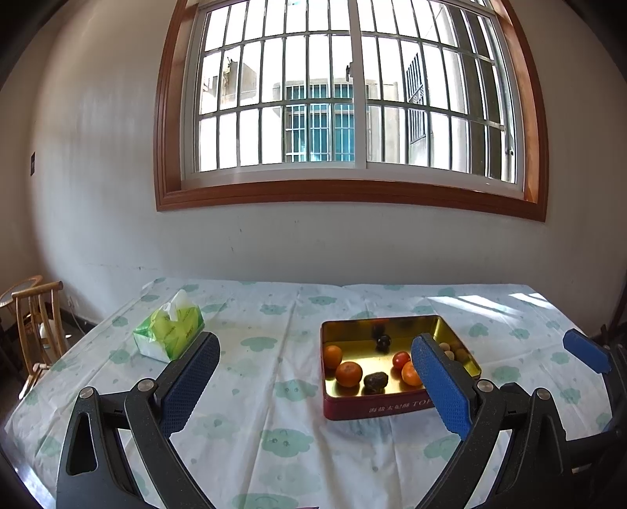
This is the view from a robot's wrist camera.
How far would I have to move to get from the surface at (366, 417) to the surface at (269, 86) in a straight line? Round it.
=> around 112 cm
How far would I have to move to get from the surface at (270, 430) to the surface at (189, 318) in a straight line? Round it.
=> around 27 cm
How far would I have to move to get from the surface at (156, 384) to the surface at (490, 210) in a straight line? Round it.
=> around 91 cm
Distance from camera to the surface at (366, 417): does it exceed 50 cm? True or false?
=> false
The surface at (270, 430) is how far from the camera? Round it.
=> around 26 cm
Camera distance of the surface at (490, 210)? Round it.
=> around 65 cm
